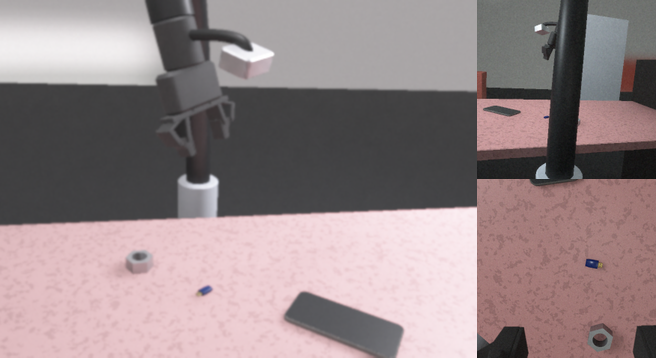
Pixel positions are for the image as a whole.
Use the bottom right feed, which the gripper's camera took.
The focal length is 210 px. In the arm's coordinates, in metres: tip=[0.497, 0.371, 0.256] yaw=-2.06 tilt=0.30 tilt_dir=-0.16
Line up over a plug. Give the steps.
Plug: at (593, 263)
Spot straight below the gripper: (594, 267)
Gap right in the picture ≈ -0.001 m
Gap up in the picture ≈ 0.005 m
Picture right, in the arm's axes = (cos(yaw), sin(yaw)) = (cos(-2.06), sin(-2.06)) = (-0.470, -0.883)
Picture up, in the arm's axes = (-sin(yaw), cos(yaw)) = (0.883, -0.470)
Move = gap right × picture right + gap up × picture up = -0.001 × (-0.470, -0.883) + 0.005 × (0.883, -0.470) = (0.005, -0.001) m
Target = tip + move = (0.497, 0.371) + (0.005, -0.001) = (0.502, 0.370) m
Distance to move = √(0.005² + (-0.001)²) = 0.005 m
Already lined up (within 0.02 m)? 0.005 < 0.02, so yes
